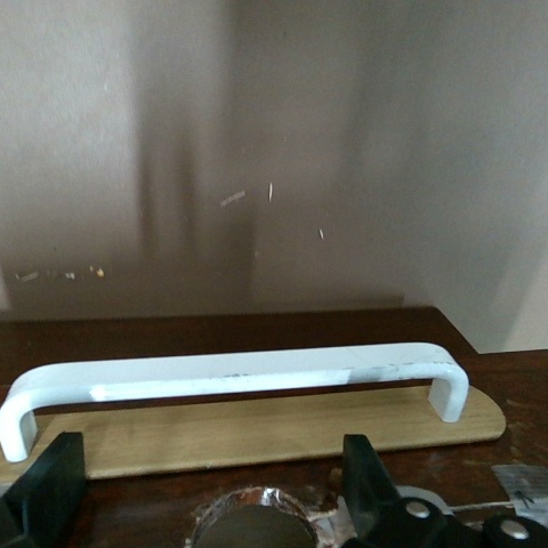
<question>Vertical misalignment, gripper frame, to the white handle at pixel 238,378: how much and which way (mm)?</question>
<answer>Up: 30mm</answer>
<question>What is the distance between the camera and the white handle at pixel 238,378 (mm)?</question>
<answer>149mm</answer>
<question>How far across, left or right, is the white handle at pixel 238,378 from the jaws (mm)?</question>
<answer>Right: 9mm</answer>
